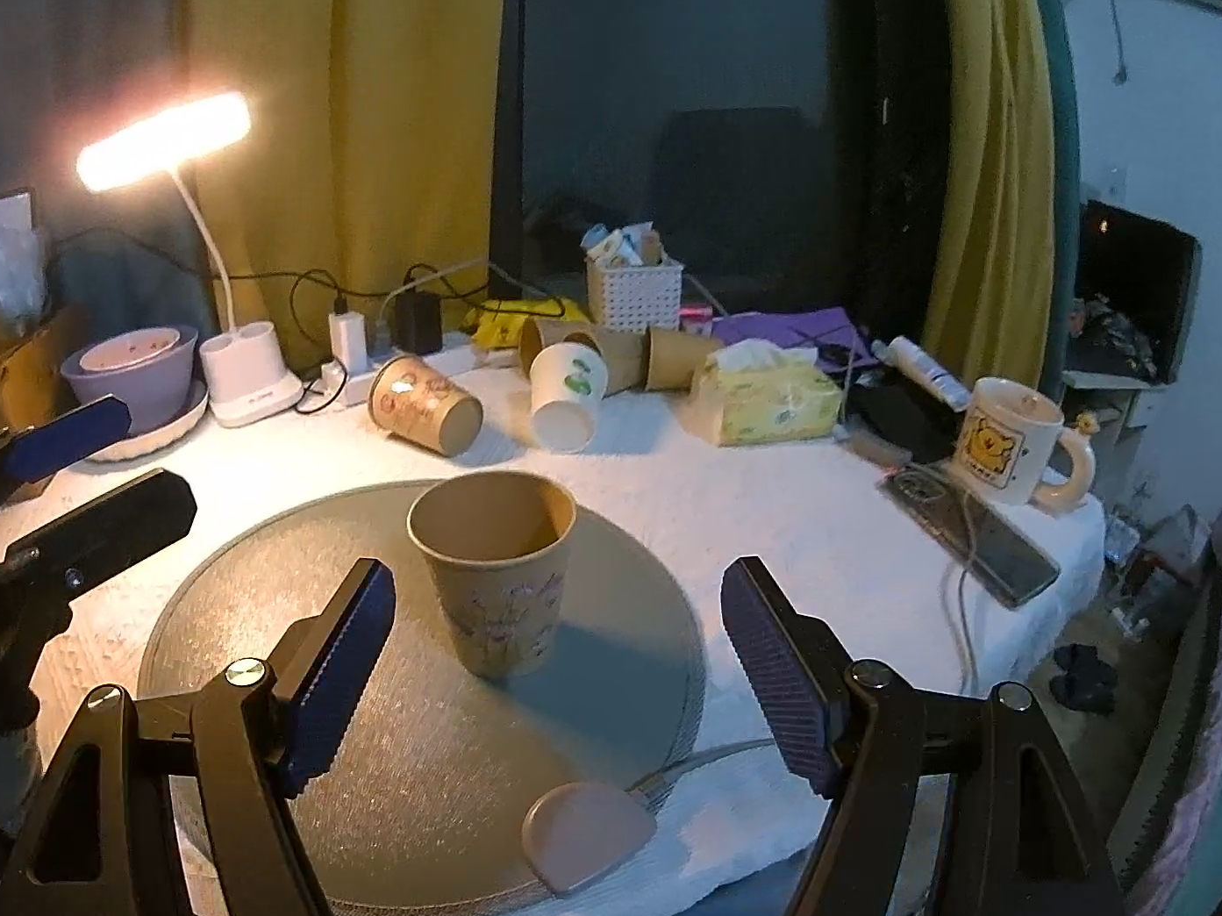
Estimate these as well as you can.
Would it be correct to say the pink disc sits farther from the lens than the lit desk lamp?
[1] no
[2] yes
1
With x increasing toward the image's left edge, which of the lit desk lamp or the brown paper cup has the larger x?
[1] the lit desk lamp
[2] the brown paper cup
1
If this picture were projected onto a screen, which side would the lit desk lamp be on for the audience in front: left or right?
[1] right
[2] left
2
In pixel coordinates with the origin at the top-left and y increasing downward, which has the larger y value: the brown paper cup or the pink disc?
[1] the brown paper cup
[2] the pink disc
2
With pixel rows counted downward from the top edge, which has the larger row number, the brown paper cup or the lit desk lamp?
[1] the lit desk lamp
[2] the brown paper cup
2
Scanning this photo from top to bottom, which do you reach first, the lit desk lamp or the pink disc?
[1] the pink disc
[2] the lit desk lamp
2
